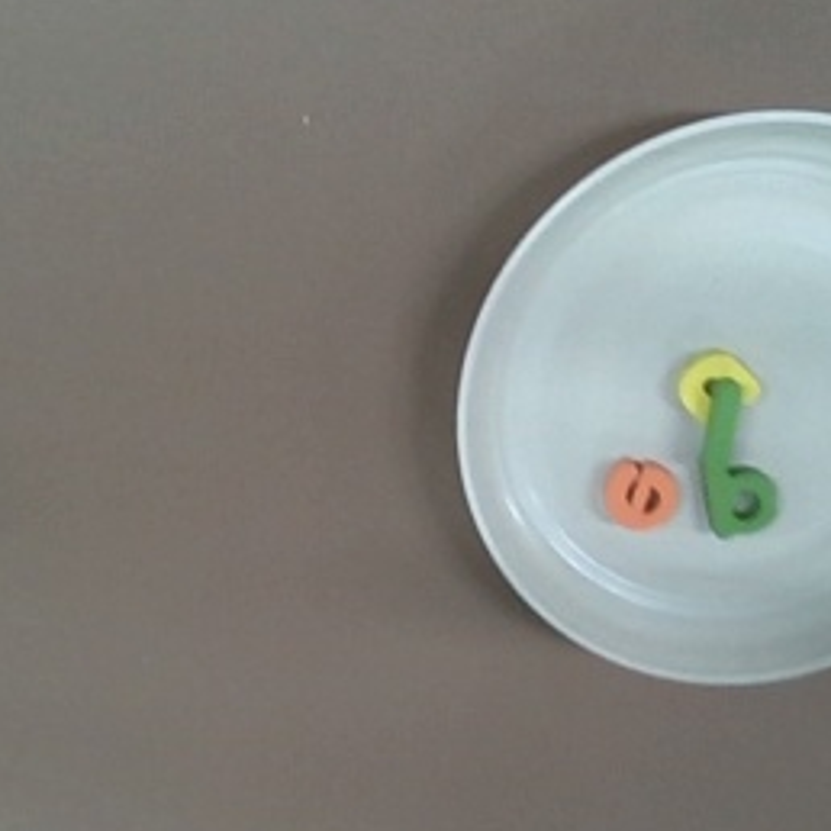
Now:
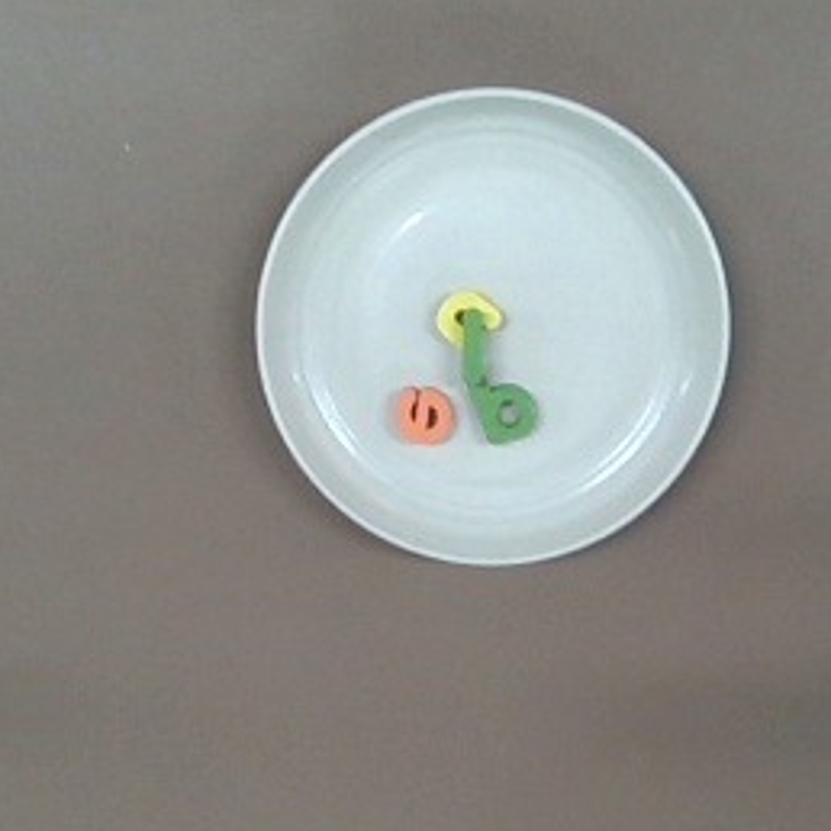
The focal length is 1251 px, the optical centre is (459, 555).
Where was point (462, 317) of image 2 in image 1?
[712, 386]
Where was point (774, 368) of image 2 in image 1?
out of view
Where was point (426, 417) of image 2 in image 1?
[645, 498]
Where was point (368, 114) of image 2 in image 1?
[631, 113]
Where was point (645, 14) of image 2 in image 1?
out of view
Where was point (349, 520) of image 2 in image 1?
[525, 604]
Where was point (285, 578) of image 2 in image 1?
[436, 663]
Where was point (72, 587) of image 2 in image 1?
[171, 652]
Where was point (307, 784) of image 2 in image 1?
out of view
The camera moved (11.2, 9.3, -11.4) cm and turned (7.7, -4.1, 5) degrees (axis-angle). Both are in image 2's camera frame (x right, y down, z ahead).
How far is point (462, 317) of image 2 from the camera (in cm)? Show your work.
Same point in image 1: (712, 386)
Lens distortion: small
Corrected for the turn = (712, 386) rotated by (-7.7, 4.1, -5) degrees = (795, 528)
Parallax in x = 795 - 462 = 333 px
Pixels from centre = 795 - 459 = 336 px
Depth = (focal length * move right - pixels from centre * move ahead) / parallax = (1251 * 11.2 - 336 * (-11.4)) / 333 = (14011.2 - (-3830.4)) / 333 = 17841.6 / 333 = 53.6 cm
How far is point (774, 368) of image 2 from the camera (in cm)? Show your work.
Same point in image 1: out of view, so can't triangulate
Estimated depth ≈ 54.7 cm
